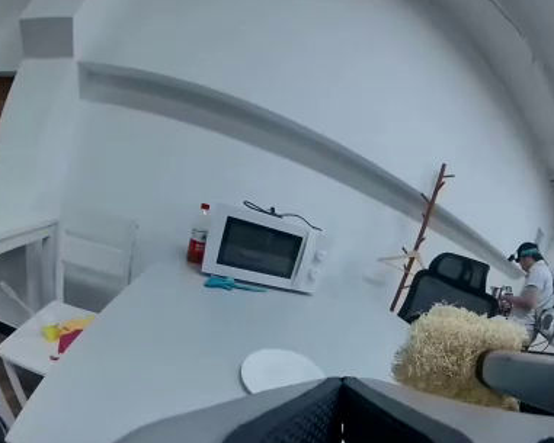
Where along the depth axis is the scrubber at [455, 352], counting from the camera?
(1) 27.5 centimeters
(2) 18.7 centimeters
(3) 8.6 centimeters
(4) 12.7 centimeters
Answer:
3
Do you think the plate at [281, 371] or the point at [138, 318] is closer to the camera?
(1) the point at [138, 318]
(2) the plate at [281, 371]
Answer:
2
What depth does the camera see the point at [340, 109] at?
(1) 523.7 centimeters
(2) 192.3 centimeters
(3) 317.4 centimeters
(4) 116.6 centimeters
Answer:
4
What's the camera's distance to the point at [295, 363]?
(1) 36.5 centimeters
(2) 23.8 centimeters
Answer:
1
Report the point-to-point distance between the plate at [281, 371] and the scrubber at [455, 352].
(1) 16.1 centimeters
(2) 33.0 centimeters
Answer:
2
